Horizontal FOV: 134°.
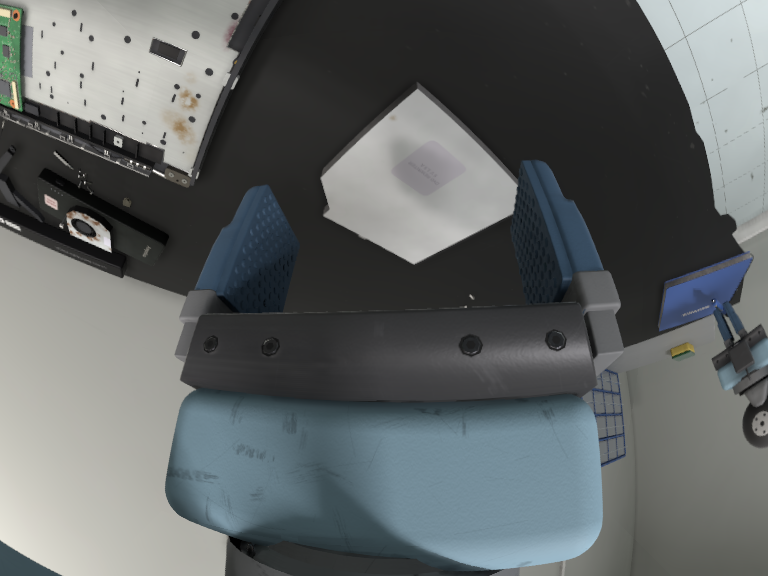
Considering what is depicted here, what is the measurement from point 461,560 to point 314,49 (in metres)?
0.207

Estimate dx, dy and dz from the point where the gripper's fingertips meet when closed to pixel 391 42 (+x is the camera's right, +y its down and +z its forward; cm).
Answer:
(-0.1, -9.5, 1.1)

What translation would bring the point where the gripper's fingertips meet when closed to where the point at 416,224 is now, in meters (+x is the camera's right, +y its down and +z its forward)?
(0.022, -0.018, 0.133)

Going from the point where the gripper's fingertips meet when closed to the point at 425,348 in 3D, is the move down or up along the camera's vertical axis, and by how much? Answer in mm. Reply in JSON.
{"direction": "down", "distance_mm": 45}

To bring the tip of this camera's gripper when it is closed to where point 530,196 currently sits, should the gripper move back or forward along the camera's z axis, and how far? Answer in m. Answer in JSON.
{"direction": "back", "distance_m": 0.029}

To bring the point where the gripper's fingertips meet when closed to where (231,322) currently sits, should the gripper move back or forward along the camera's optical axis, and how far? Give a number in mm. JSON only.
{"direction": "back", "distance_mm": 51}

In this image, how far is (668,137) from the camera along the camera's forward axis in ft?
0.512

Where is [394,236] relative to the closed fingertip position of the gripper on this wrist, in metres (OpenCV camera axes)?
(0.004, -0.011, 0.149)

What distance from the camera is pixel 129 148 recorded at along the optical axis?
178 mm

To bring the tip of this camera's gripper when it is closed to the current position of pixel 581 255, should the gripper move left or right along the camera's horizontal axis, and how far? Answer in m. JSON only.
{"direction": "right", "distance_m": 0.048}

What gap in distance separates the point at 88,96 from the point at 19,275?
1.305 feet

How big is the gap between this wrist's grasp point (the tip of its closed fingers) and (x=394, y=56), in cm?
9.2

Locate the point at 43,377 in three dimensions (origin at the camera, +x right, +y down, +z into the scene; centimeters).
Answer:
(-47.3, 12.4, 26.9)

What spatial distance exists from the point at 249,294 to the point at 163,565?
1.619ft

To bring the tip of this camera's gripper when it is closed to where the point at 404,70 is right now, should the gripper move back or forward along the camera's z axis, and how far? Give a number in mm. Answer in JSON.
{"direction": "forward", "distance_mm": 26}

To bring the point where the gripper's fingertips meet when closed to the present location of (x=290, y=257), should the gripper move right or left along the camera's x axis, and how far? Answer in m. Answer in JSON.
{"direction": "left", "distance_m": 0.045}

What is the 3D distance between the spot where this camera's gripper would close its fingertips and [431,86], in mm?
91

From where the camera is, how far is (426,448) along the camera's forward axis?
0.172 feet

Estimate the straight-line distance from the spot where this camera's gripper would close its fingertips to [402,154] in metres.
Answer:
0.088

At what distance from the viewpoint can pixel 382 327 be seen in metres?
0.068
